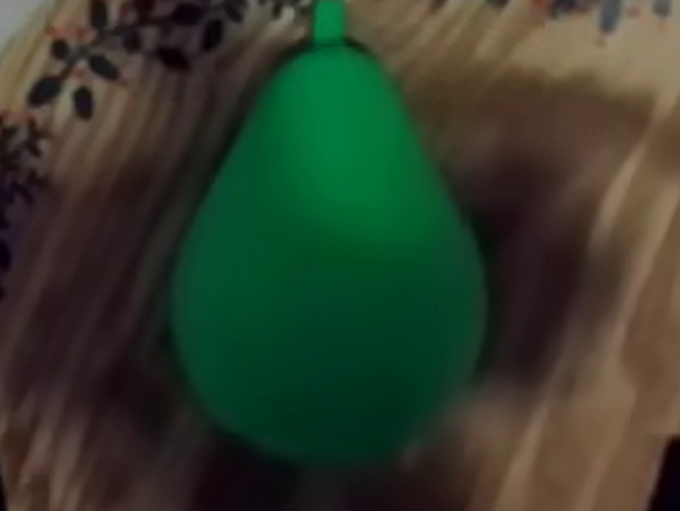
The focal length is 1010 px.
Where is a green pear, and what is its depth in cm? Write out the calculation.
Location: (330, 268)
Opposite edges: (248, 439), (419, 140)
Size in the image = sqrt((419 - 248)^2 + (439 - 140)^2) = 344 px
True size ≈ 6.6 cm
Depth = focal length * true size / size in the image = 1010 * 6.6 / 344 = 19.4 cm
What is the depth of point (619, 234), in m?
0.23
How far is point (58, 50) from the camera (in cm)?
21.7
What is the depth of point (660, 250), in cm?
22.5
